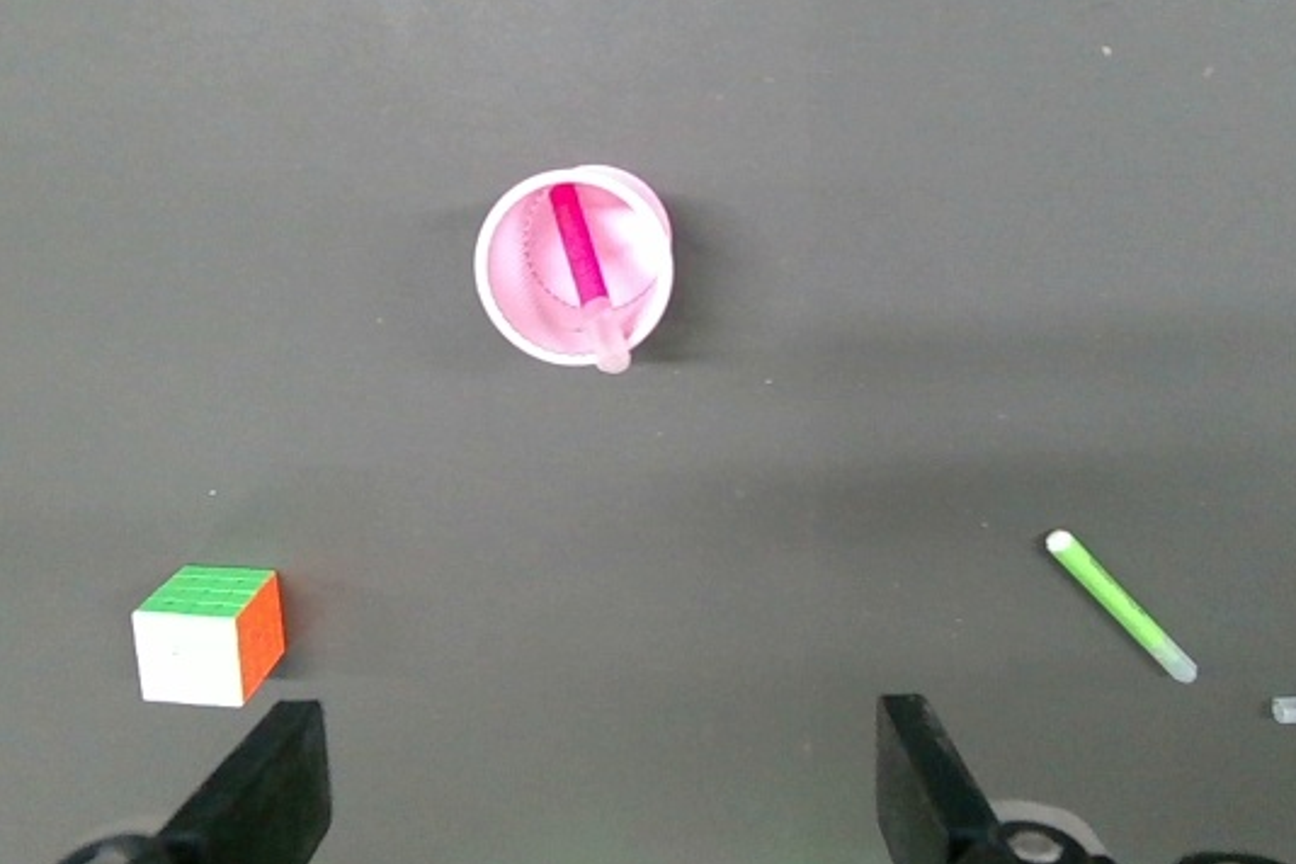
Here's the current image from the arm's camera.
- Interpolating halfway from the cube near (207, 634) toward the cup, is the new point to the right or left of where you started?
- Right.
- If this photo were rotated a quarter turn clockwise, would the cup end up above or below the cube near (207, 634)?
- Below.
